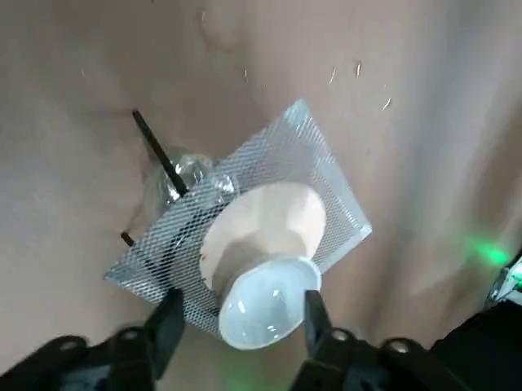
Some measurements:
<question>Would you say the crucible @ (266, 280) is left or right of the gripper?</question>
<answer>Easy: right.</answer>
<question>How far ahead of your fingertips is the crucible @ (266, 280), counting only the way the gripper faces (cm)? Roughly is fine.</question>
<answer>The crucible @ (266, 280): 1 centimetre.</answer>
